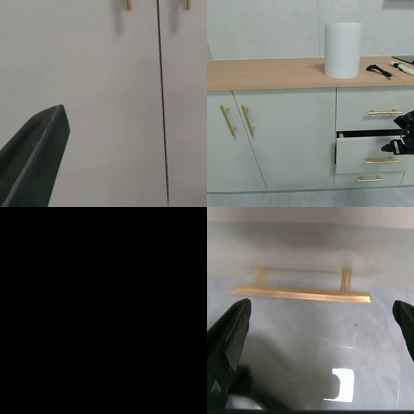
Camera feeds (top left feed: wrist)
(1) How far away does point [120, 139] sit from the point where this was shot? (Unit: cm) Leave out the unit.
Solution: 67.1
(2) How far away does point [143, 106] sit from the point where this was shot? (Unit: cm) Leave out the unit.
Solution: 62.1
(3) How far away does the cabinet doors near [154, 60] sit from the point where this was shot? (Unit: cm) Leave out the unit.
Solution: 56.8
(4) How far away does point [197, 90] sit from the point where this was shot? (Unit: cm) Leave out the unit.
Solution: 58.6
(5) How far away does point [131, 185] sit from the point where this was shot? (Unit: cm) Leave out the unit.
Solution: 73.7
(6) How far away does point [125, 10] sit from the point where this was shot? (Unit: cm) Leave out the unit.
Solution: 53.1
